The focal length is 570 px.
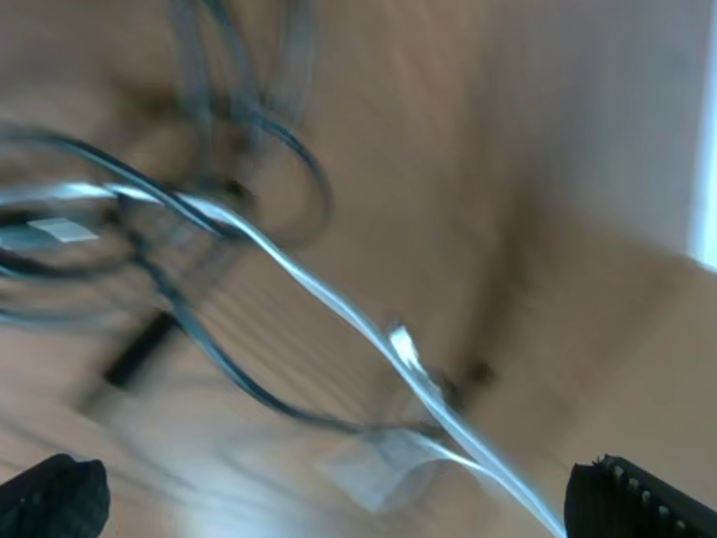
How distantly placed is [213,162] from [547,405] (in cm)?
68.5

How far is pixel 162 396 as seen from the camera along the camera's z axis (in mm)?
303

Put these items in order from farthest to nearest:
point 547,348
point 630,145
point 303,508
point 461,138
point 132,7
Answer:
1. point 547,348
2. point 630,145
3. point 303,508
4. point 461,138
5. point 132,7

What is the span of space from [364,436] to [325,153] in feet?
0.899

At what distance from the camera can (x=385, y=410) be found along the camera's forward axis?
19.09 inches

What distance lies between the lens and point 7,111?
192 millimetres

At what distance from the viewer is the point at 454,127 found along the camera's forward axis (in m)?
0.363

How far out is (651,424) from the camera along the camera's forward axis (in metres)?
0.903

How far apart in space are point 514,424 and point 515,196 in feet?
1.300

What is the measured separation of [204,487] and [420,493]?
1.118ft

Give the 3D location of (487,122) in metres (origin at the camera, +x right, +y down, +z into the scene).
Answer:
(0.085, -0.097, 0.383)

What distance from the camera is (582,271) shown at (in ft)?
2.110

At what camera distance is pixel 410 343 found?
45.7 centimetres

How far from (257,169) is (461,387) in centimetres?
37.0

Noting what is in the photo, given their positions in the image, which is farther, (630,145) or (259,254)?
(630,145)

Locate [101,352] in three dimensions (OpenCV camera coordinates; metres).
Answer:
(-0.121, 0.039, 0.263)

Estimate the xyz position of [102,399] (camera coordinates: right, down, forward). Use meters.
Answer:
(-0.127, 0.065, 0.277)

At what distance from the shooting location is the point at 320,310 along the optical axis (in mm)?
360

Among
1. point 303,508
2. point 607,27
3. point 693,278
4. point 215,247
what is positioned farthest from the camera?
point 693,278

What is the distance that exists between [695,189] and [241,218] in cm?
71.4

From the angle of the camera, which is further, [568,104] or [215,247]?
[568,104]

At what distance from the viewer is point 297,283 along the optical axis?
334mm

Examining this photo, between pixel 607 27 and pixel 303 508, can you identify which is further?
pixel 303 508
